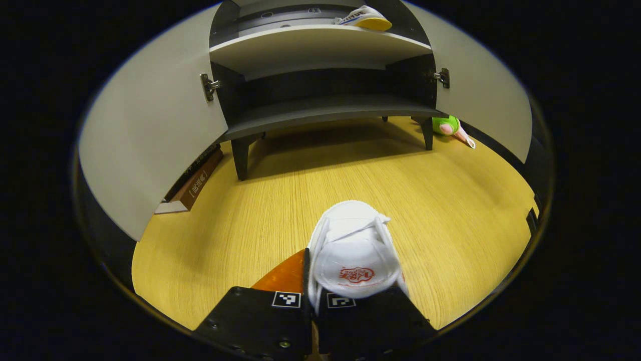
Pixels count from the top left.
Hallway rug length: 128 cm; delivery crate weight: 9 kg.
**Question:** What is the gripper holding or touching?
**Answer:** A white shoe

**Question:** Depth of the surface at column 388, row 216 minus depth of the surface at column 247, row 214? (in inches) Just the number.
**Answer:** -1.7

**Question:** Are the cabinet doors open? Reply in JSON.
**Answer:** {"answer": "yes"}

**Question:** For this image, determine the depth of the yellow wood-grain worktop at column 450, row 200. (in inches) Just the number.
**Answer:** 7.7

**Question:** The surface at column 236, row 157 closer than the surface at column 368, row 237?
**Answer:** no

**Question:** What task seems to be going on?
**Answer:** Putting shoes in a cabinet

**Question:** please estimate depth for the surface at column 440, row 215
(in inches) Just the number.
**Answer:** 7.2

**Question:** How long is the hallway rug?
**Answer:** 128 cm

